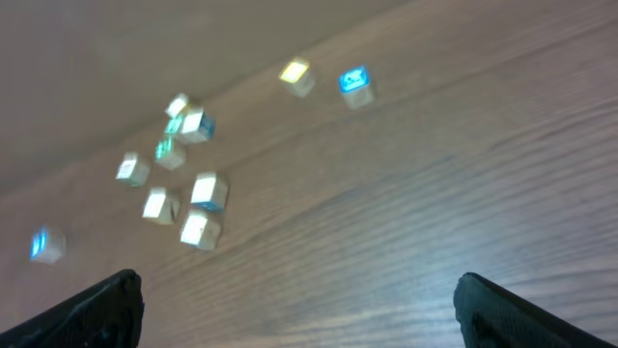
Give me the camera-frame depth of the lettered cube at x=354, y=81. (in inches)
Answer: That's 14 inches.
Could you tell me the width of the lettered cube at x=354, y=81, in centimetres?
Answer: Approximately 3 centimetres.
